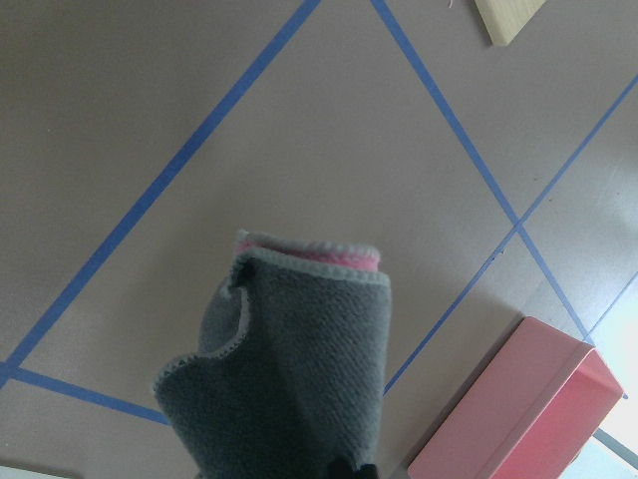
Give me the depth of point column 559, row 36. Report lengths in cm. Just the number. 49.0
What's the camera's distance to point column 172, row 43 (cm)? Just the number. 30.5
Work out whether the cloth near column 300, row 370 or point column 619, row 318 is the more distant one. point column 619, row 318
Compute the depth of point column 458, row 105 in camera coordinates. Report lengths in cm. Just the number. 45.6
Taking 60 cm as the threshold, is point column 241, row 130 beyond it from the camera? no
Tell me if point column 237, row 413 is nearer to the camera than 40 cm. yes
